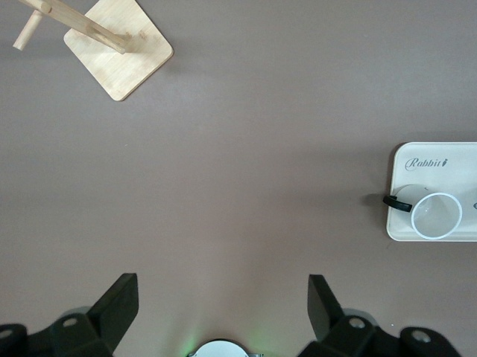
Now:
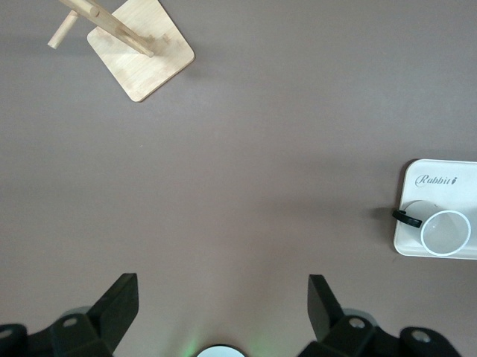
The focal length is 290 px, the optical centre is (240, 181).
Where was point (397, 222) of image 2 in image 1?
[388, 207]
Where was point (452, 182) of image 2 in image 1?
[443, 164]
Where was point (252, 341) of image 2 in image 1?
[250, 334]
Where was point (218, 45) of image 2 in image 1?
[196, 38]
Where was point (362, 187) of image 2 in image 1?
[351, 174]
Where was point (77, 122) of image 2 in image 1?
[60, 125]
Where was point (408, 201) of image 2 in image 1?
[399, 185]
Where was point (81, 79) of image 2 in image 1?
[61, 82]
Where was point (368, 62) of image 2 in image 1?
[350, 46]
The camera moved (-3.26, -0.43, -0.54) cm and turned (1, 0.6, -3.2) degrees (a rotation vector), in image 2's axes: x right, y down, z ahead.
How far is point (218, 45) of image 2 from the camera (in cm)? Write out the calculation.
Same point in image 1: (196, 38)
Lens distortion: small
With the camera's turn undone = (196, 38) rotated by (-1, -0.6, 3.2) degrees = (201, 42)
Disparity in x = 201 - 218 = -17 px
Pixels from centre = 201 - 240 = -39 px
Depth = (focal length × move right - pixels from centre × move ahead) / disparity = (290 × (-3.26) - (-39) × (-0.54)) / (-17) = (-945.4 - 21.06) / (-17) = -966.46 / (-17) = 56.9 cm
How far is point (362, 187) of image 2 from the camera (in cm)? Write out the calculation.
Same point in image 1: (351, 174)
Lens distortion: small
With the camera's turn undone = (351, 174) rotated by (-1, -0.6, 3.2) degrees = (348, 185)
Disparity in x = 348 - 362 = -14 px
Pixels from centre = 348 - 240 = 108 px
Depth = (focal length × move right - pixels from centre × move ahead) / disparity = (290 × (-3.26) - 108 × (-0.54)) / (-14) = (-945.4 - (-58.32)) / (-14) = -887.08 / (-14) = 63.4 cm
